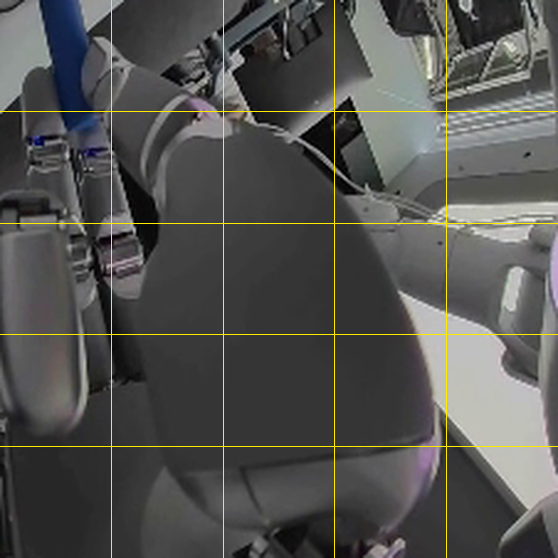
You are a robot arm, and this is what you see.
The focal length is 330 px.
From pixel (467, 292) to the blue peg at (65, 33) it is 0.471 m.
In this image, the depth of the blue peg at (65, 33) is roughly 0.091 m.
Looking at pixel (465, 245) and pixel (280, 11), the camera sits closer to pixel (465, 245).
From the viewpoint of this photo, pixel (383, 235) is 0.483 m away.
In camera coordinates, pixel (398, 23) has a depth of 2.442 m.
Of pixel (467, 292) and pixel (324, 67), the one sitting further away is pixel (324, 67).
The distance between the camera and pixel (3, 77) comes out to 0.119 m.
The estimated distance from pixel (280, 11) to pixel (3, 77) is 1.263 m.
